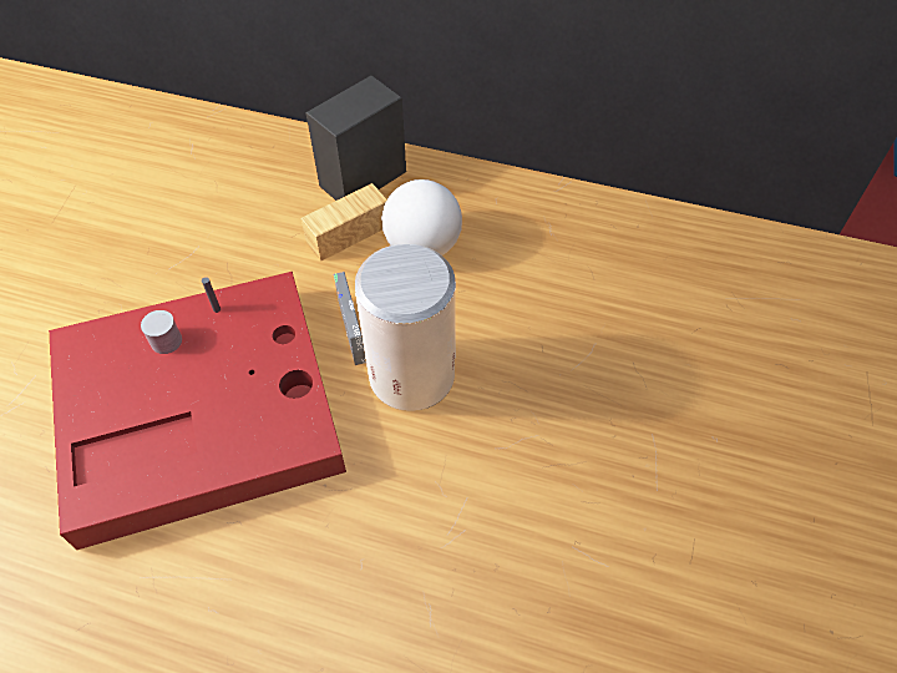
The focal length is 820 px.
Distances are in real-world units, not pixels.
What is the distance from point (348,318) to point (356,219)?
4.3 inches
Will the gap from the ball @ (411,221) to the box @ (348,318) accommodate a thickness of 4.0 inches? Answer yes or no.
no
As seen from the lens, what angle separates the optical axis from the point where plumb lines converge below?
34 degrees
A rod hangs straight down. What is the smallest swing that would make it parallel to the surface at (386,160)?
0 degrees
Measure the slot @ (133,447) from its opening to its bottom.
0.3 inches
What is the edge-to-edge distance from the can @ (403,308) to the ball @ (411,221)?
2.6 inches
